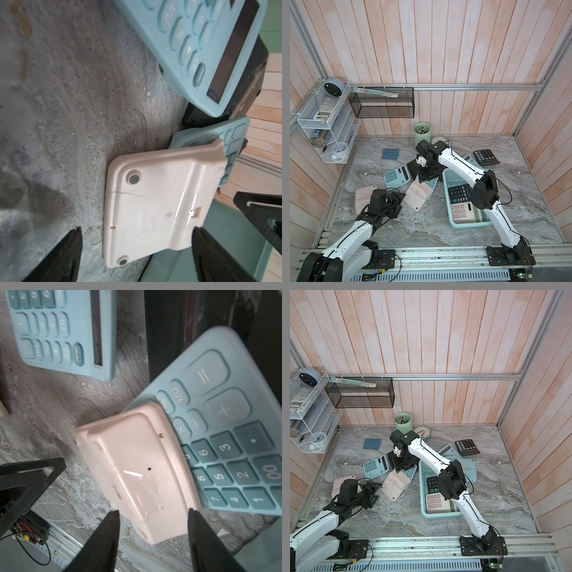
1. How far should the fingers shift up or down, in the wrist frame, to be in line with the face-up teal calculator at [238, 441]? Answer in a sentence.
For the arm to point straight at the face-up teal calculator at [238, 441], its up/down shift in the gripper's own frame is 0.039 m up.
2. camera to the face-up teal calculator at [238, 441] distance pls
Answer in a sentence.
The estimated depth of the face-up teal calculator at [238, 441] from the camera is 0.095 m.
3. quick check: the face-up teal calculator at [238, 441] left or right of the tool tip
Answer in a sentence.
Horizontally, the face-up teal calculator at [238, 441] is offset from the gripper to the right.
